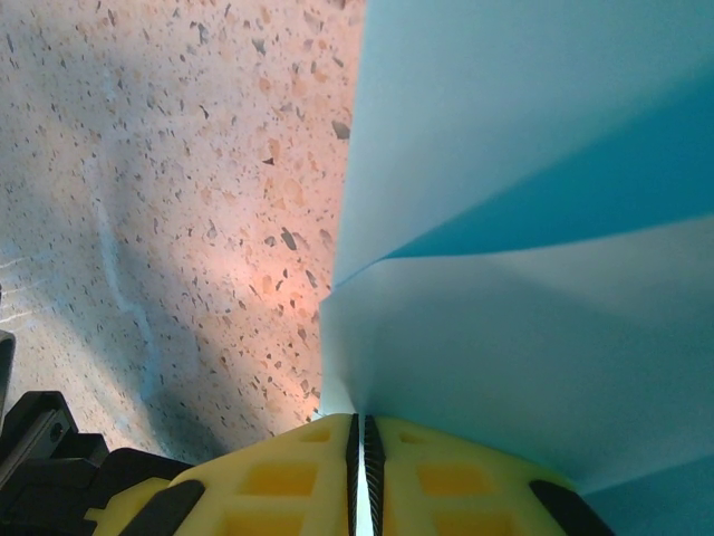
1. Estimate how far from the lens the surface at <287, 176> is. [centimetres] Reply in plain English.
The surface at <287, 176> is at a depth of 8.6 centimetres.
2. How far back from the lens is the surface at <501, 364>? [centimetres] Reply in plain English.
In camera coordinates, the surface at <501, 364> has a depth of 6.7 centimetres.
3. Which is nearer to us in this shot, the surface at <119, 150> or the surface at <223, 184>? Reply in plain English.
Of the surface at <119, 150> and the surface at <223, 184>, the lower depth value goes to the surface at <223, 184>.
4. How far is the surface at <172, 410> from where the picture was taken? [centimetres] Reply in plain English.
As far as I can tell, the surface at <172, 410> is 15.9 centimetres from the camera.
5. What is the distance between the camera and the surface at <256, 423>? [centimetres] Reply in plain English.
The z-distance from the camera to the surface at <256, 423> is 12.4 centimetres.
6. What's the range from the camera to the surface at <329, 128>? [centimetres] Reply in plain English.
The image puts the surface at <329, 128> at a depth of 7.6 centimetres.
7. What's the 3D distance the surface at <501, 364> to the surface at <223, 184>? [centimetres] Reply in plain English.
The straight-line distance between the surface at <501, 364> and the surface at <223, 184> is 7.0 centimetres.
